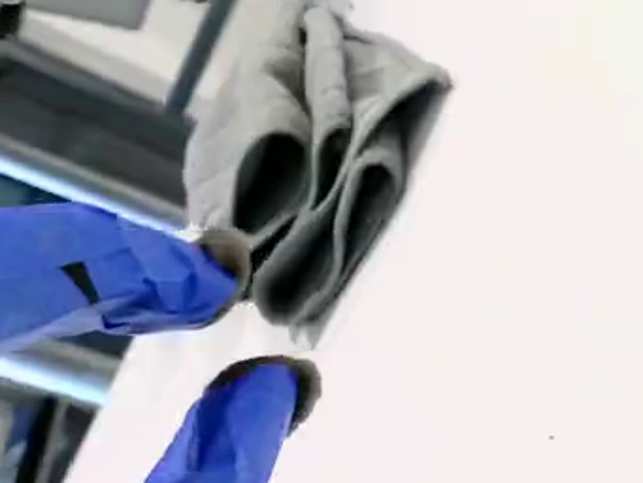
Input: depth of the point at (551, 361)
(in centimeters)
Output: 17.2 centimeters.
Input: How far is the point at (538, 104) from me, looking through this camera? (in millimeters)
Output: 222 millimeters.
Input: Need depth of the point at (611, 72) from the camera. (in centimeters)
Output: 19.6 centimeters.
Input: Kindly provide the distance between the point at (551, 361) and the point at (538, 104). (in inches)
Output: 3.1 inches.
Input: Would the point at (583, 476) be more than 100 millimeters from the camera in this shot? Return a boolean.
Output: True
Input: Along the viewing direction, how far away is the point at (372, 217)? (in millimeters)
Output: 288 millimeters.
